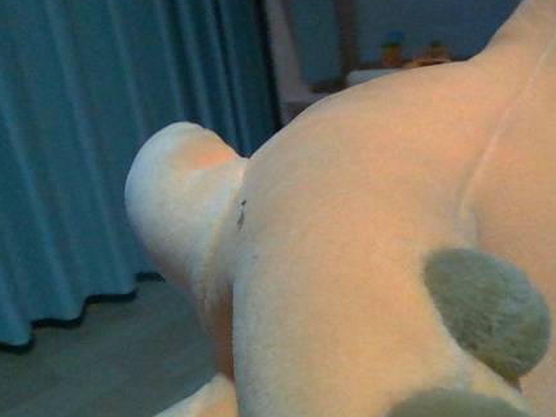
Measured from the camera, the spot at pixel (71, 17) is 129 cm away.
Relative to the camera, the spot at pixel (65, 132) sits at a depth of 132 cm.
Weighing the spot at pixel (381, 192) against the spot at pixel (524, 75) for camera distance, the nearer is the spot at pixel (381, 192).
The distance from the camera to the spot at pixel (447, 290) is 7 cm.
